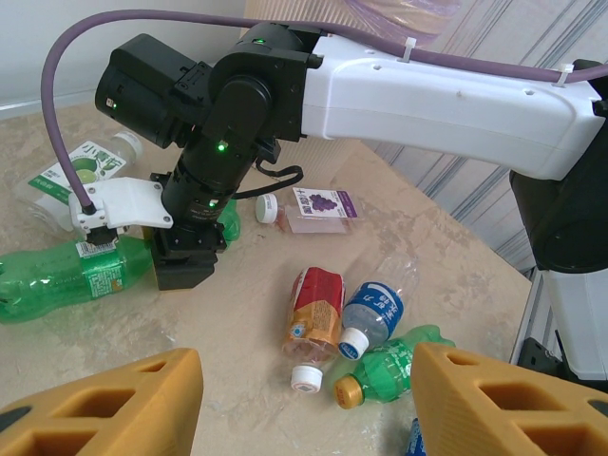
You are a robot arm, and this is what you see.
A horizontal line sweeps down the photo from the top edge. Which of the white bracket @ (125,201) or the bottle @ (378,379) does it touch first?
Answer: The white bracket.
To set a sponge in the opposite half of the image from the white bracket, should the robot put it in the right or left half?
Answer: Right.
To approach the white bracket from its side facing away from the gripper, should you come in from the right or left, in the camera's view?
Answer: Left.
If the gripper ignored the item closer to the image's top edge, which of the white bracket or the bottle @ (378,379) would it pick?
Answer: The bottle.
